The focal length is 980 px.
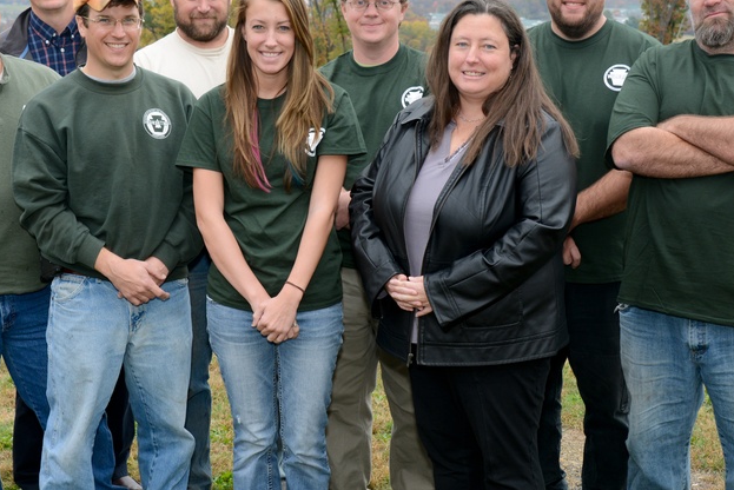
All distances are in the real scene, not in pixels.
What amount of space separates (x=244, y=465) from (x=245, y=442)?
97 millimetres

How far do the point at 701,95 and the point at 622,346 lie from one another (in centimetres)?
107

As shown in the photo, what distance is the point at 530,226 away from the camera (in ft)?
11.7

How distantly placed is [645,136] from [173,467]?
94.0 inches

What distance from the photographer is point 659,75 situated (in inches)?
157

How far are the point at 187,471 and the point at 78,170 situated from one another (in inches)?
55.1

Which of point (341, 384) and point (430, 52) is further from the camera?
point (341, 384)

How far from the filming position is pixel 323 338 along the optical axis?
397cm

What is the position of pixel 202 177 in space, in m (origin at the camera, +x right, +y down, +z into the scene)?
(-0.66, -0.27, 3.88)

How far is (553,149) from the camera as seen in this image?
363 cm

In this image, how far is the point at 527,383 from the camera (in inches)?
146

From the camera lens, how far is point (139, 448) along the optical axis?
4215mm

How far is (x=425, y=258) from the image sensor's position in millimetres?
3697

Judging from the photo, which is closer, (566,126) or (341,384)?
(566,126)

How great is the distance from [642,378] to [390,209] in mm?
1290

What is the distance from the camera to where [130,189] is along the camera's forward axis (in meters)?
3.91

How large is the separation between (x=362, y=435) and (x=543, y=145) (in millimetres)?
1918

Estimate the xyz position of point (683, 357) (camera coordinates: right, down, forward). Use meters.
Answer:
(1.28, 0.46, 4.00)

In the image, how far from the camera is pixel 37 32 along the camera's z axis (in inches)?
206

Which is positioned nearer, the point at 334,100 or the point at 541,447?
the point at 334,100

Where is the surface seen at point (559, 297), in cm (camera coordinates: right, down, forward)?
(74, 20, 378)
